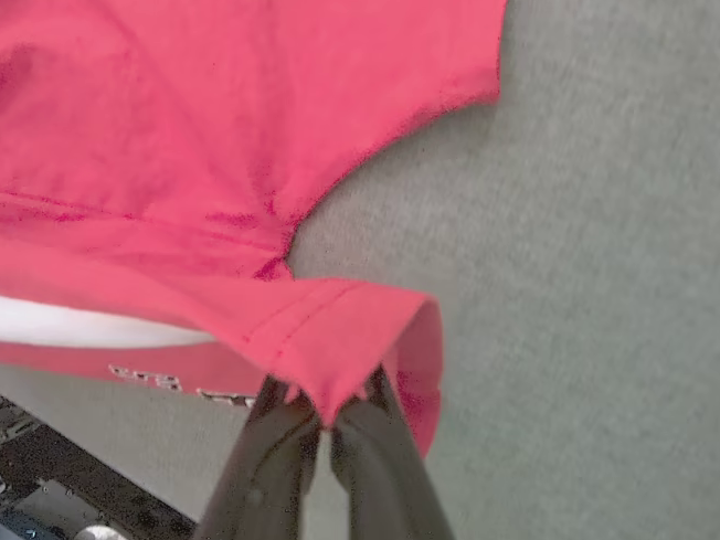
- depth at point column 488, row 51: 21.2 cm
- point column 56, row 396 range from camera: 32.9 cm
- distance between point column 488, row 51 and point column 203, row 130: 11.9 cm
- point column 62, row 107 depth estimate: 25.0 cm
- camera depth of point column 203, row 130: 23.0 cm
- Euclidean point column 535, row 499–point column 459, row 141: 14.6 cm
